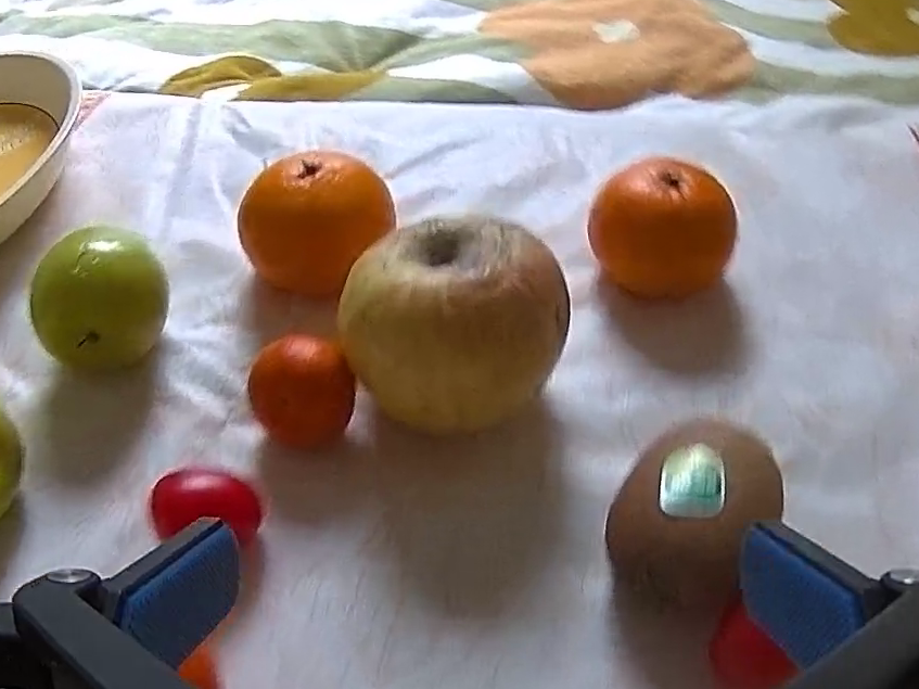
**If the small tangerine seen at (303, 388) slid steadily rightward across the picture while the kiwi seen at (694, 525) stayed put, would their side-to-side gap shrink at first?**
yes

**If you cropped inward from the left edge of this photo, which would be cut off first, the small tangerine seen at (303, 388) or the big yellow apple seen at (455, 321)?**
the small tangerine

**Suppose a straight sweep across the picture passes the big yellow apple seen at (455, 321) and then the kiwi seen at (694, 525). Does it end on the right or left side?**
right

